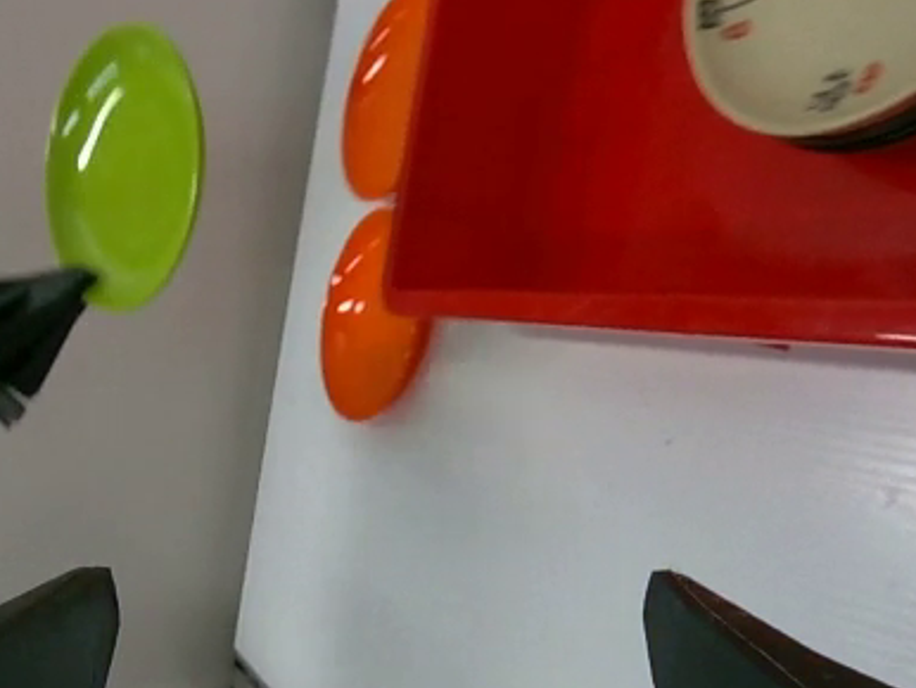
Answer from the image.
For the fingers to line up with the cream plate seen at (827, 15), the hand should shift 151 millimetres to the right.
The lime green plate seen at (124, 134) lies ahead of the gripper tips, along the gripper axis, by 394 millimetres.
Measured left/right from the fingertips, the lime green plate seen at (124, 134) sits 157 millimetres to the left.
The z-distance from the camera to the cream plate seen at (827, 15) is 327 millimetres.
